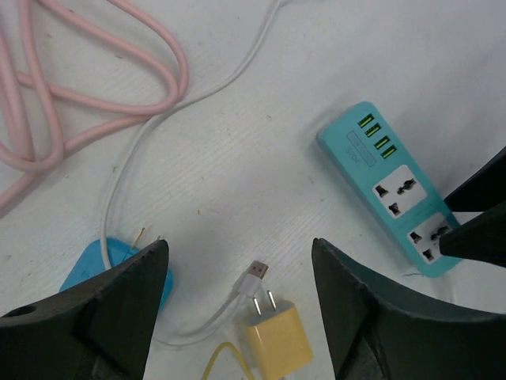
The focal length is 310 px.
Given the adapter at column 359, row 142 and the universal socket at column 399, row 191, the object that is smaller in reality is the universal socket.
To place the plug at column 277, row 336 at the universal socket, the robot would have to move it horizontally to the right in the image.
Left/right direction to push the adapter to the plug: left.
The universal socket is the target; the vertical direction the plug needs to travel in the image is up.
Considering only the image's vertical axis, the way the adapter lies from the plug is up.
